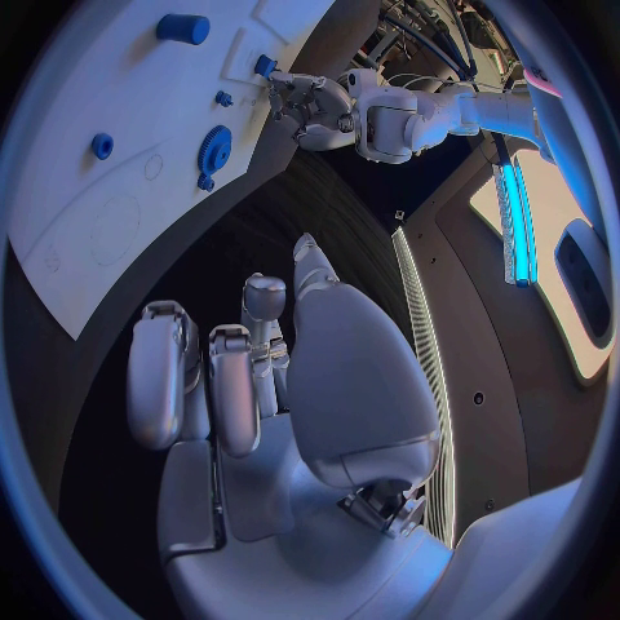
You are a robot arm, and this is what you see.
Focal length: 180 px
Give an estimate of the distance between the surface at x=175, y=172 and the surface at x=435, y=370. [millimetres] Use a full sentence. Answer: The segment joining the surface at x=175, y=172 and the surface at x=435, y=370 has a length of 1802 mm.
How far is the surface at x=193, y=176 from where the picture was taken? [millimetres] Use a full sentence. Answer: The camera sees the surface at x=193, y=176 at a depth of 186 mm.
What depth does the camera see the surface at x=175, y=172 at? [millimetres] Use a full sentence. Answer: The estimated depth of the surface at x=175, y=172 from the camera is 148 mm.
